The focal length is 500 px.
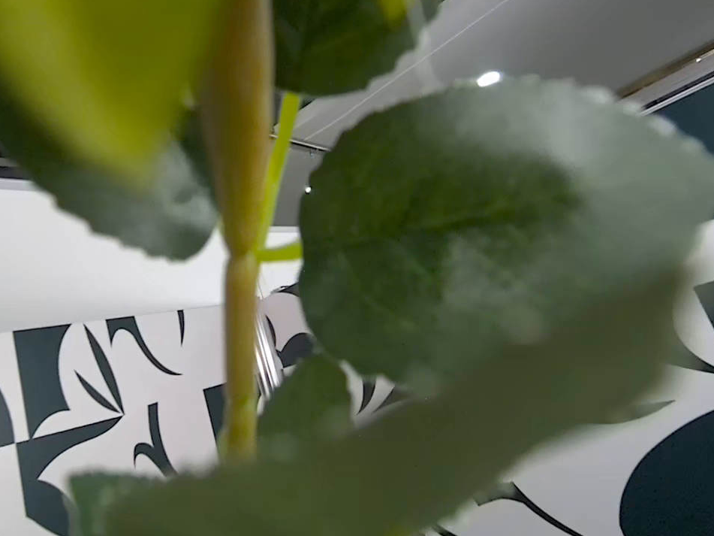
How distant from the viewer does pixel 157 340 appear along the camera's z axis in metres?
0.771

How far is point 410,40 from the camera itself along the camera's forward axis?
0.269 feet

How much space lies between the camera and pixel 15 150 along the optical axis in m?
0.057

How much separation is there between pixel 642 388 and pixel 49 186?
0.254ft

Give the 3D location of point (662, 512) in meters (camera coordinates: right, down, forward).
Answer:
(0.338, 0.264, 0.705)

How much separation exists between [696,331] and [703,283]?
0.051m

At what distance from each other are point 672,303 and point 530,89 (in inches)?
1.12

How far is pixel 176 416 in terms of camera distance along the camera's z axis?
2.497ft

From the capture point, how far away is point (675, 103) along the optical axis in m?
0.672

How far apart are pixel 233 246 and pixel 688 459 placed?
0.746 meters

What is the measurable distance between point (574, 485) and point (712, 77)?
0.476 meters

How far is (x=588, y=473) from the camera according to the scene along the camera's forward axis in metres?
0.738

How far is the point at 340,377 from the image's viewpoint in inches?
3.47

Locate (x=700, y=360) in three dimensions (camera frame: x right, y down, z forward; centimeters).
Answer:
(36.4, 9.4, 68.0)

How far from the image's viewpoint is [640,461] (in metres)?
0.712

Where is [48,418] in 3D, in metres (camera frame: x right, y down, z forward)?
(-0.394, 0.183, 0.578)

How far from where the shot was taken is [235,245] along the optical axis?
7.9 cm
